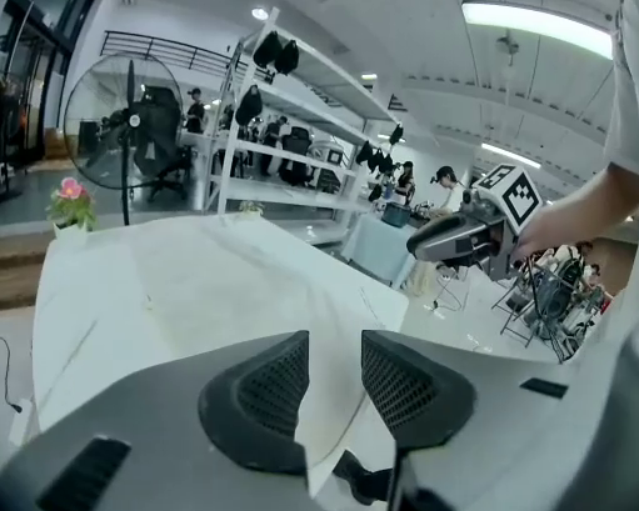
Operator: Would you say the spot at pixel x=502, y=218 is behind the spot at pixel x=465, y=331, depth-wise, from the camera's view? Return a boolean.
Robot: False
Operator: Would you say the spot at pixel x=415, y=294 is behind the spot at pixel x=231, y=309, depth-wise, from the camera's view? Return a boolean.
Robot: True
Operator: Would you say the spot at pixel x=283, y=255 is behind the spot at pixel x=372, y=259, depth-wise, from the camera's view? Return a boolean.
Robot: False
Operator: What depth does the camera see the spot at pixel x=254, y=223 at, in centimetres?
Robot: 68.0 centimeters
